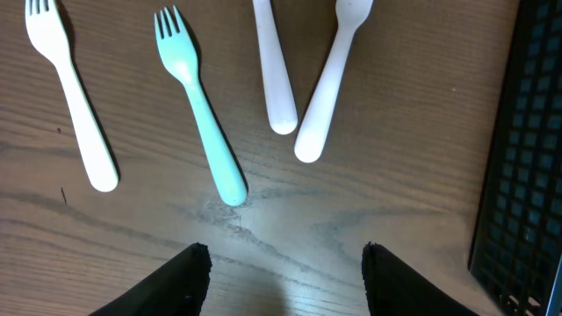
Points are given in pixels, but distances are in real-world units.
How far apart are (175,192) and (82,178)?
78mm

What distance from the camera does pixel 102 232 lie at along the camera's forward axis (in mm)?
243

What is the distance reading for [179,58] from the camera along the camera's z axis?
208mm

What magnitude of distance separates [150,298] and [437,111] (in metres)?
0.234

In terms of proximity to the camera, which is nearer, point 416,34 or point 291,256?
point 416,34

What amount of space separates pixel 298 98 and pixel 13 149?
0.235m

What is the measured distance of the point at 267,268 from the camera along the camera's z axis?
249mm

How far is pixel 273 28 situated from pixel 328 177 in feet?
0.403

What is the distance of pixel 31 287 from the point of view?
9.94 inches

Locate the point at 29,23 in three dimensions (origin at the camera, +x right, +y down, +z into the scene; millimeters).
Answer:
(-185, -99, 206)

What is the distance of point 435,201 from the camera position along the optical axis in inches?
9.41

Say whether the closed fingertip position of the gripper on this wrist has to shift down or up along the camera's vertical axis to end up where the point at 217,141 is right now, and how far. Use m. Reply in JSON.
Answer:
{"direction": "up", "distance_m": 0.047}

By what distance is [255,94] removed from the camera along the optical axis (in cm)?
22.3

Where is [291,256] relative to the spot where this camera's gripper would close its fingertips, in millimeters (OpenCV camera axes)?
(8, 52, 152)

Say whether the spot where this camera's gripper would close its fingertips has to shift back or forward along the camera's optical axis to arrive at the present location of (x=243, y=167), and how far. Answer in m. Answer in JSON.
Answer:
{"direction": "forward", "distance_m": 0.138}

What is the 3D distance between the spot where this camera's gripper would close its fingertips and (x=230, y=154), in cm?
14.5

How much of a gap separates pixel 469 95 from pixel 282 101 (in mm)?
148

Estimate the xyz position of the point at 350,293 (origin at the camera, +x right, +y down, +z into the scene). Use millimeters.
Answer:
(60, 121, 254)

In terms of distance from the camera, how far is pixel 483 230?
23.5 cm

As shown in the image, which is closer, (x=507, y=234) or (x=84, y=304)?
(x=507, y=234)

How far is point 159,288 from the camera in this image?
0.065 m

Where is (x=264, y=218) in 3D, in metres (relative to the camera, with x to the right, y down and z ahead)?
(-0.016, 0.050, 0.241)

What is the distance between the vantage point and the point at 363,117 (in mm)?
227

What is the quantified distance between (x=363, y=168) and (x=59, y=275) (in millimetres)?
282
